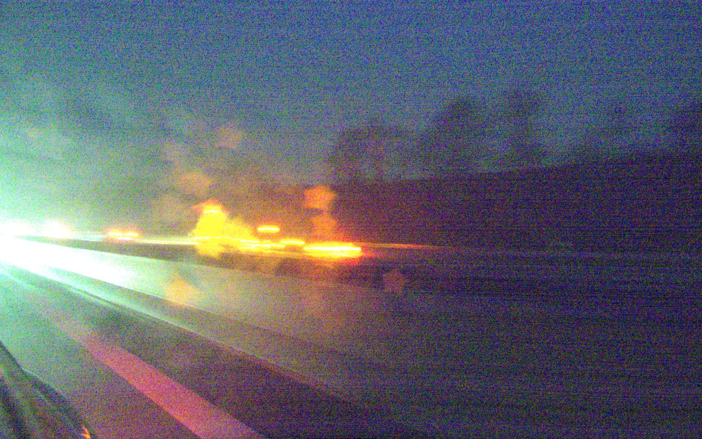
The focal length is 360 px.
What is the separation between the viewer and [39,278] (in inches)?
424

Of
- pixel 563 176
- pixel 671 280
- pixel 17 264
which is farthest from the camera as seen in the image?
pixel 563 176

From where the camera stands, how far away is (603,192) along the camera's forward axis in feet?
96.2

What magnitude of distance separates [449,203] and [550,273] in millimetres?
31860

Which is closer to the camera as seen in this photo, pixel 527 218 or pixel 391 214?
pixel 527 218

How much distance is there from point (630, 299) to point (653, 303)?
0.17m

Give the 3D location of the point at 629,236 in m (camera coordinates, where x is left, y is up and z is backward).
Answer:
(-18.38, -1.15, -23.64)

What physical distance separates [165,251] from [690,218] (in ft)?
94.7

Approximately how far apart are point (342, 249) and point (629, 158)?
23.0m

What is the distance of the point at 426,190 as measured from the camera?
3936 cm

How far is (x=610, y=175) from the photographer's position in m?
29.1

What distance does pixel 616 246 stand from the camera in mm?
23303

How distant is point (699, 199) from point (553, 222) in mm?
8335

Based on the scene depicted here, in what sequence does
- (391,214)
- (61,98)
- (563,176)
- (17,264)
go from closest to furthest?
(61,98) → (17,264) → (563,176) → (391,214)

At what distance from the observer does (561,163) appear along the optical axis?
30966 millimetres

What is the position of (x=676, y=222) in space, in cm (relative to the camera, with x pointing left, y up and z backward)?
(-2054, -23, -2261)

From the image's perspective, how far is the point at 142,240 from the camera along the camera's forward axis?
3353 centimetres

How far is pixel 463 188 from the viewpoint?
3656 cm

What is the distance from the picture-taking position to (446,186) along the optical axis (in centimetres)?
3490

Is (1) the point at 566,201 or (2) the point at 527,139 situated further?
(2) the point at 527,139

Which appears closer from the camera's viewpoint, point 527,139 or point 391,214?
point 527,139

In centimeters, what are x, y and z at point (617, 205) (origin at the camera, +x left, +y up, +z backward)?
(-2021, 95, -2714)

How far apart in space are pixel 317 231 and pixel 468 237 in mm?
12754
